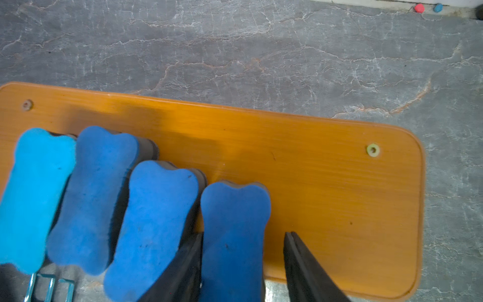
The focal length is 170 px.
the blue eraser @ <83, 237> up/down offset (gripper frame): up 0.4 inches
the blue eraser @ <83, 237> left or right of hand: left
